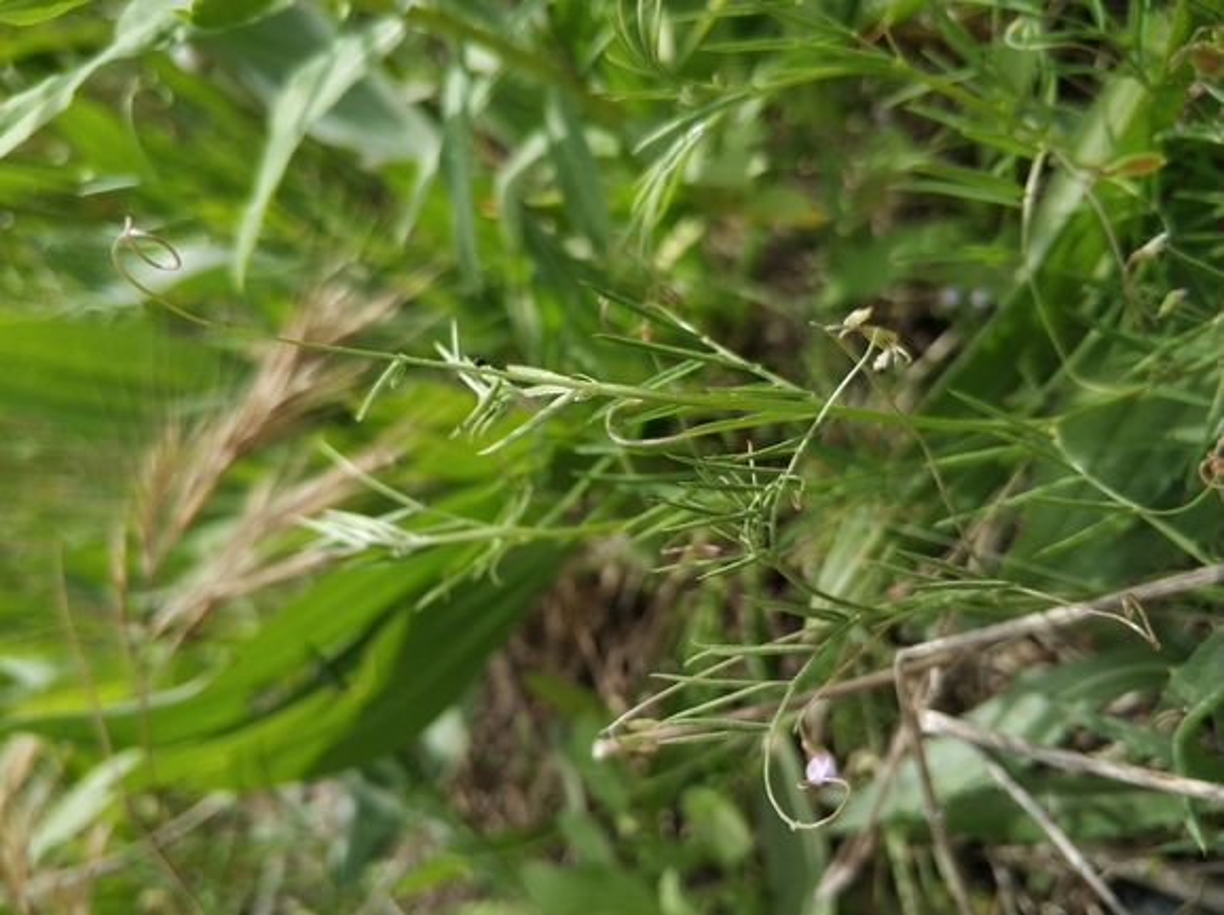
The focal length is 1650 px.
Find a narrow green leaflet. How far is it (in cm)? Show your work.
Location: (305, 113)
Edge pixels: (233, 271), (379, 20)
Span in the image = √((379 − 233)² + (271 − 20)²) = 290 px
Physical span ≈ 4.8 cm
Distance = focal length × physical span ÷ span in the image = 1650 × 4.8 ÷ 290 = 27.3 cm
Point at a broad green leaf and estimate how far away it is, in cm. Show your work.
Location: (373, 685)
Edge pixels: (161, 782), (563, 554)
Span in the image = √((563 − 161)² + (782 − 554)²) = 462 px
Physical span ≈ 8.8 cm
Distance = focal length × physical span ÷ span in the image = 1650 × 8.8 ÷ 462 = 31.4 cm
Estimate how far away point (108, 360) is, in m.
0.343
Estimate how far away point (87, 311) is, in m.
0.343
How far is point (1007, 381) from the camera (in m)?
0.266
